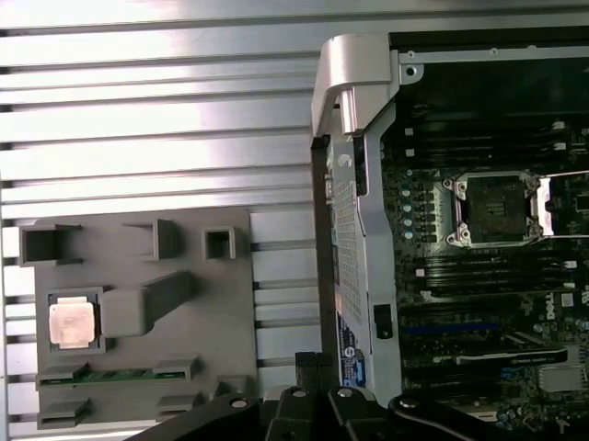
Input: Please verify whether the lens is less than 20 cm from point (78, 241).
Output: no
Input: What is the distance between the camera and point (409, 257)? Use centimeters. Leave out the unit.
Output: 35.9
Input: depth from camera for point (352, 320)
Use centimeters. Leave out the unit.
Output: 26.8
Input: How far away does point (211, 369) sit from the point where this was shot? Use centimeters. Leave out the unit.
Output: 36.6
